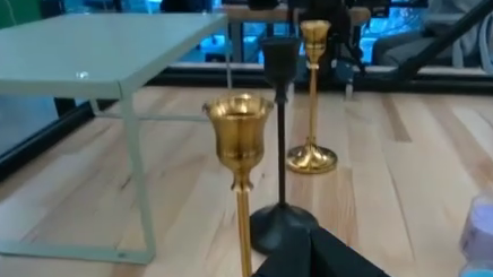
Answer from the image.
Does aligning the hand with the gold holder at [312, 159] involve moving right? Write 1 for yes and 0 for no.
1
Please say distance from gripper finger tip until the black stemmed holder at [279, 217]. Spell it out.
Two hundred twenty-eight millimetres.
Tell me how much farther the gripper must advance to line up with the gold holder at [312, 159]. Spell it out.
Three hundred thirty-nine millimetres.
